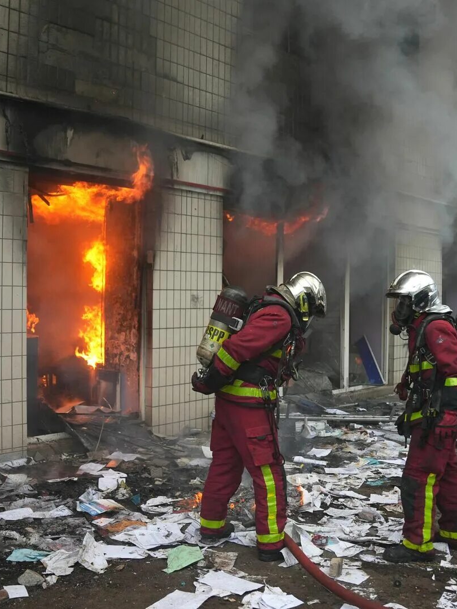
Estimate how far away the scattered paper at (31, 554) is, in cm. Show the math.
Edge pixels: (8, 555), (49, 554)
Real size ≈ 23.8 cm
Size in pixels = √((49 - 8)² + (555 - 554)²) = 41 px
Focal length ≈ 640 px
Depth = focal length · real size / size in pixels = 640 · 23.8 / 41 = 371.5 cm
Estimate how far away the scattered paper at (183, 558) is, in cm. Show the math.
Edge pixels: (164, 569), (202, 552)
Real size ≈ 24.6 cm
Size in pixels = √((202 - 164)² + (569 - 552)²) = 42 px
Depth = focal length · real size / size in pixels = 640 · 24.6 / 42 = 374.9 cm
